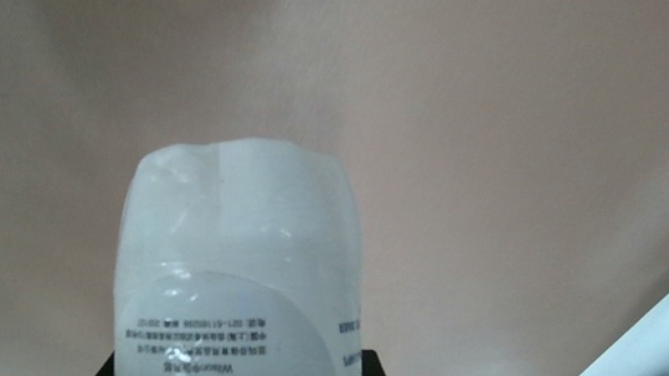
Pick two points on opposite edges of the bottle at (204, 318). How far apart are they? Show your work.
Physical size ≈ 6.5 cm
Opposite edges: (116, 321), (359, 315)
Size in pixels = √((359 - 116)² + (321 - 315)²) = 243 px
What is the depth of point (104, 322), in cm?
40.8
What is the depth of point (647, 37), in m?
0.233
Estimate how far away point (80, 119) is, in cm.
24.8
